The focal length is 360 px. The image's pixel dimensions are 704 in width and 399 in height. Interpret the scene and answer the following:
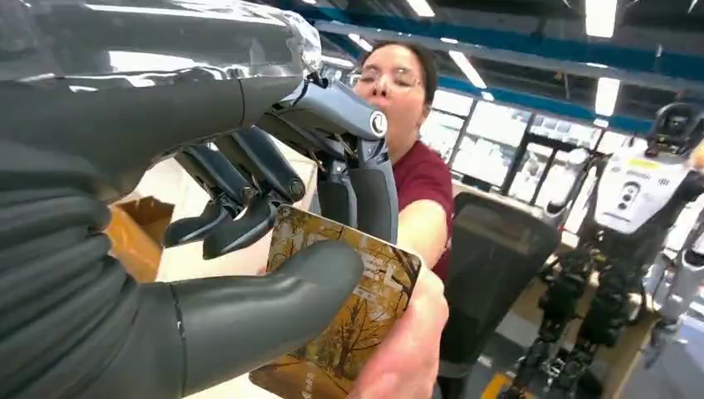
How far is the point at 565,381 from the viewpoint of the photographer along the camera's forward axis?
1.724m

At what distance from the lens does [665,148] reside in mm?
1456

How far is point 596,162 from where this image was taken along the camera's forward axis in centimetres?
162.6

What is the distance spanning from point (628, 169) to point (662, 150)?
0.510 ft

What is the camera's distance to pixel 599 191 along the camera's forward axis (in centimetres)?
150.8

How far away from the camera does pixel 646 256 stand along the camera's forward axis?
1468mm

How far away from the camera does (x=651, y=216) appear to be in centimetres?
139.3

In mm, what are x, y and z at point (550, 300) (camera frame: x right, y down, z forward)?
(936, 476, 1709)

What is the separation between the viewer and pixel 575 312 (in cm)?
169.4

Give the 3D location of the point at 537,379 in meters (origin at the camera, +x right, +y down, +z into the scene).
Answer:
(0.934, 0.921, 1.828)

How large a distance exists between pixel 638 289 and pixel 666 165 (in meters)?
0.542

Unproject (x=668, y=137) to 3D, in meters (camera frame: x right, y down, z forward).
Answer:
(1.294, -0.268, 1.461)

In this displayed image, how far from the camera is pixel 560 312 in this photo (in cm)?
169.8

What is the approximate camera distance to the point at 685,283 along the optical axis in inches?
52.34
